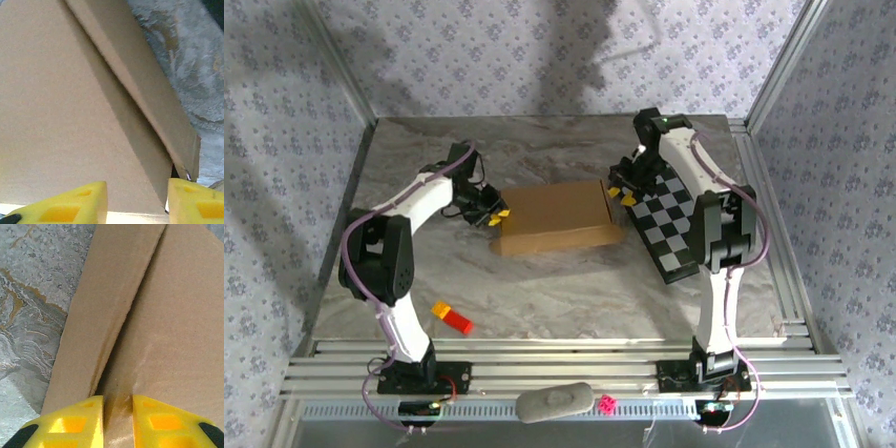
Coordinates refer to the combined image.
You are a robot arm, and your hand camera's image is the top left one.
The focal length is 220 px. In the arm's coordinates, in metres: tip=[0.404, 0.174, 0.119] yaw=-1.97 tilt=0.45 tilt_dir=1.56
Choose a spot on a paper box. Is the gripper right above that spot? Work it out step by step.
Paper box: at (40, 96)
Spot straight below the gripper: (189, 82)
Gap right in the picture ≈ -0.090 m
Gap up in the picture ≈ 0.004 m
Picture right, in the arm's axes = (cos(yaw), sin(yaw)) = (cos(-1.97), sin(-1.97)) = (-0.389, -0.921)
Picture up, in the arm's axes = (-sin(yaw), cos(yaw)) = (0.921, -0.389)
Move = gap right * picture right + gap up * picture up = -0.090 * (-0.389, -0.921) + 0.004 * (0.921, -0.389) = (0.039, 0.081) m
Goal = tip + move = (0.404, 0.174) + (0.039, 0.081) = (0.443, 0.255) m
Distance to move = sqrt(0.039^2 + 0.081^2) = 0.090 m
Lined up (within 0.02 m)? 0.090 >= 0.02, so no
